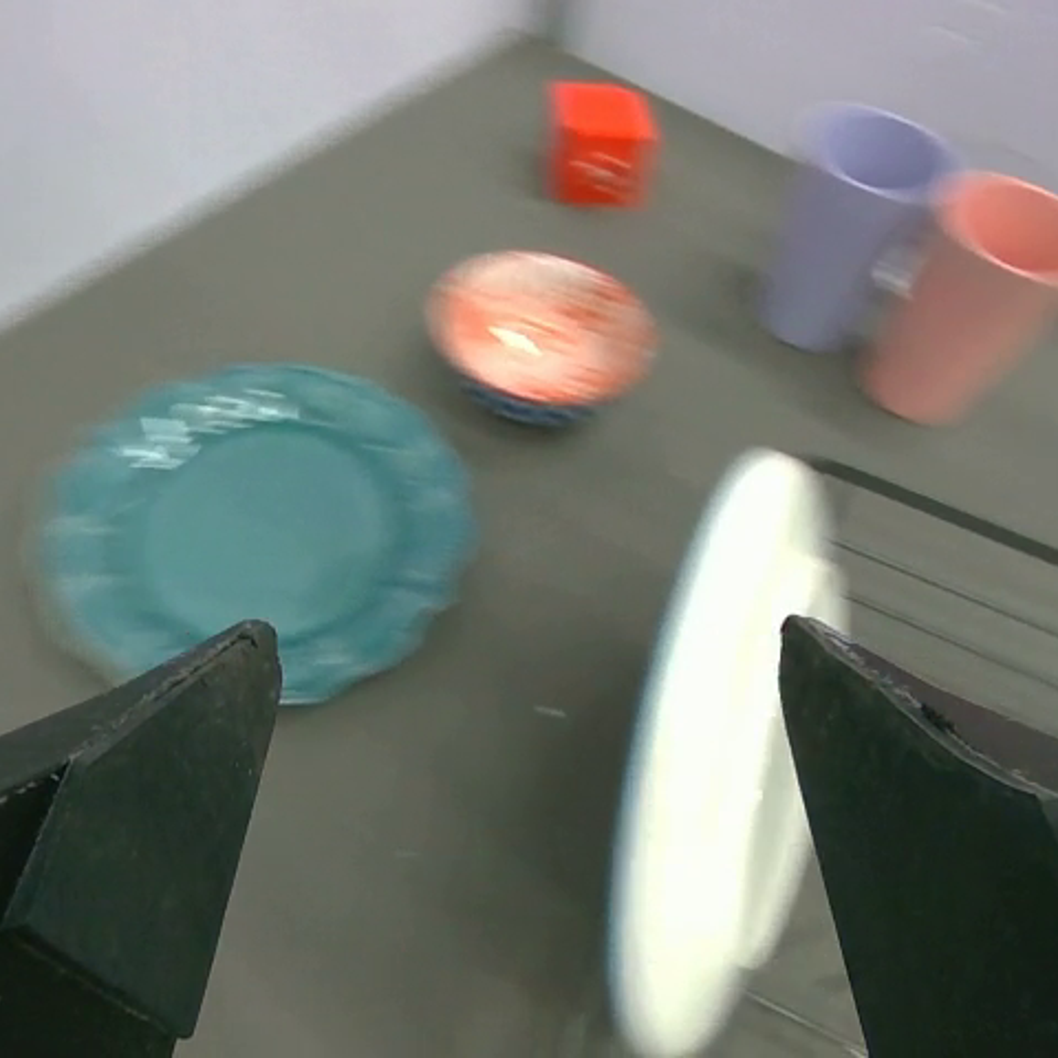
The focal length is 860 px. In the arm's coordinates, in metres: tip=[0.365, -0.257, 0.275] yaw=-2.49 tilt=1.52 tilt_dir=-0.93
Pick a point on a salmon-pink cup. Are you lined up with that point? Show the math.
Salmon-pink cup: at (988, 296)
Where the gripper would land, going straight down: (482, 950)
Gap right in the image ≈ 0.255 m
Gap up in the image ≈ 0.298 m
Image right, in the arm's axes = (cos(yaw), sin(yaw)) = (cos(-2.49), sin(-2.49)) = (-0.795, -0.606)
Image up, in the arm's axes = (-sin(yaw), cos(yaw)) = (0.606, -0.795)
Move = gap right * image right + gap up * image up = 0.255 * (-0.795, -0.606) + 0.298 * (0.606, -0.795) = (-0.022, -0.391) m
New position = tip + move = (0.365, -0.257) + (-0.022, -0.391) = (0.343, -0.648) m
Length of the move = sqrt((-0.022)^2 + (-0.391)^2) = 0.392 m
Lined up (within 0.02 m)? 0.392 >= 0.02, so no
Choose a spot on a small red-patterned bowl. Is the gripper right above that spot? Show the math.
Small red-patterned bowl: at (543, 336)
Where the gripper would land, going straight down: (482, 950)
Gap right in the image ≈ 0.026 m
Gap up in the image ≈ 0.342 m
Image right, in the arm's axes = (cos(yaw), sin(yaw)) = (cos(-2.49), sin(-2.49)) = (-0.795, -0.606)
Image up, in the arm's axes = (-sin(yaw), cos(yaw)) = (0.606, -0.795)
Move = gap right * image right + gap up * image up = 0.026 * (-0.795, -0.606) + 0.342 * (0.606, -0.795) = (0.187, -0.288) m
New position = tip + move = (0.365, -0.257) + (0.187, -0.288) = (0.552, -0.545) m
Length of the move = sqrt(0.187^2 + (-0.288)^2) = 0.343 m
Lined up (within 0.02 m)? 0.343 >= 0.02, so no
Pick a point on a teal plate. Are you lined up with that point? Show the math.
Teal plate: at (283, 494)
Where the gripper would land, going straight down: (482, 950)
Gap right in the image ≈ -0.113 m
Gap up in the image ≈ 0.217 m
Image right, in the arm's axes = (cos(yaw), sin(yaw)) = (cos(-2.49), sin(-2.49)) = (-0.795, -0.606)
Image up, in the arm's axes = (-sin(yaw), cos(yaw)) = (0.606, -0.795)
Move = gap right * image right + gap up * image up = -0.113 * (-0.795, -0.606) + 0.217 * (0.606, -0.795) = (0.221, -0.104) m
New position = tip + move = (0.365, -0.257) + (0.221, -0.104) = (0.586, -0.361) m
Length of the move = sqrt(0.221^2 + (-0.104)^2) = 0.244 m
Lined up (within 0.02 m)? 0.244 >= 0.02, so no
